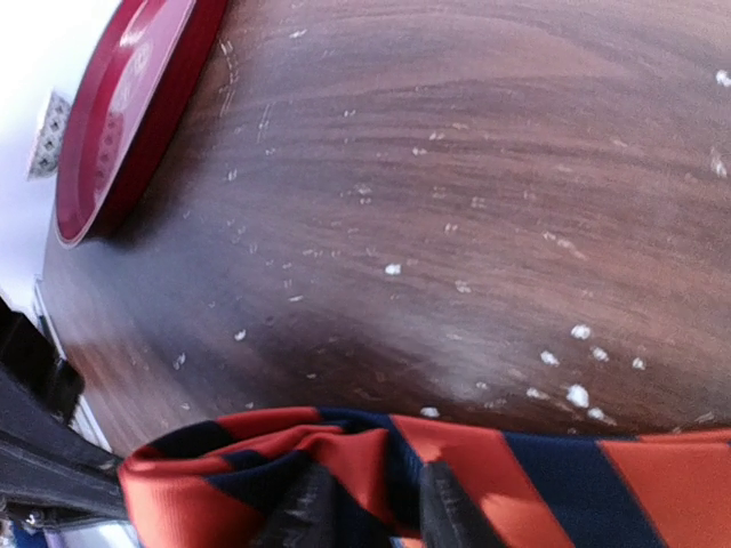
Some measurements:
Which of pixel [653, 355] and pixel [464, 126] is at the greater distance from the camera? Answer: Pixel [464, 126], I'd say.
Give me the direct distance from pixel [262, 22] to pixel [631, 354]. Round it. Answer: About 21 cm, straight-line.
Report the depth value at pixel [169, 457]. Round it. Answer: That's 8 cm.
